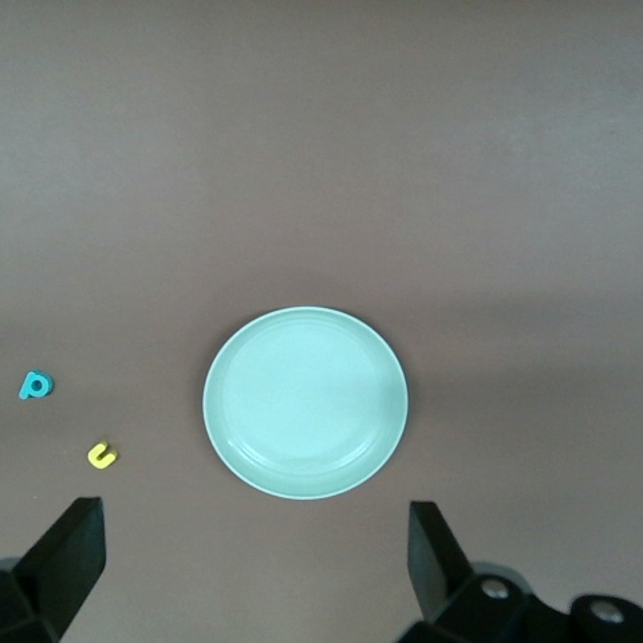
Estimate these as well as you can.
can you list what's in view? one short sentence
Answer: there's a mint green plate, a small blue letter, a small yellow letter and the black gripper fingers on a plain grey-brown surface.
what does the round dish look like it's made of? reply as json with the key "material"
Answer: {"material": "plastic"}
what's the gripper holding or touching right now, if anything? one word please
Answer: nothing
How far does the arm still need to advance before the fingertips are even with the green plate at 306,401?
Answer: Around 0.353 m.
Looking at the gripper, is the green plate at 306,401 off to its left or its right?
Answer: Right.
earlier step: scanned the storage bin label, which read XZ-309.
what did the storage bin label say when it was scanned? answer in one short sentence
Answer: the storage bin label read XZ-309.
